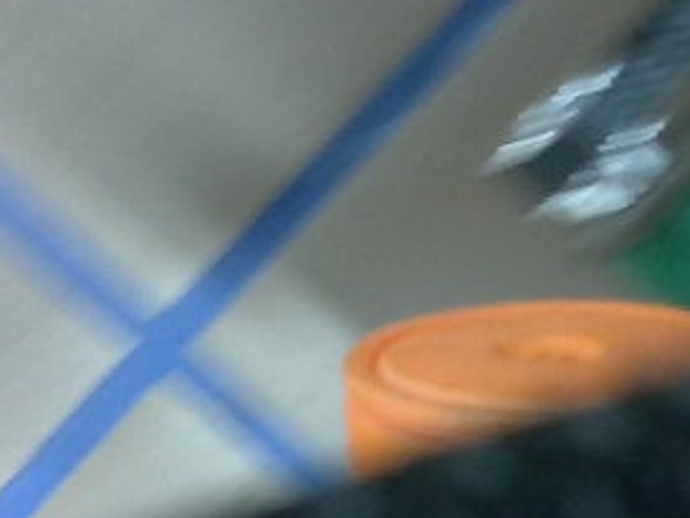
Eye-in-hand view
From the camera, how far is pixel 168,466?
29.0 cm
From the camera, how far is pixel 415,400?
13.5 cm
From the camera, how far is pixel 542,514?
11.9 cm
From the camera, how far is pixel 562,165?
21.0 cm
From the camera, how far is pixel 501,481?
12.2 cm
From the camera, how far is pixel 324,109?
27.7 cm
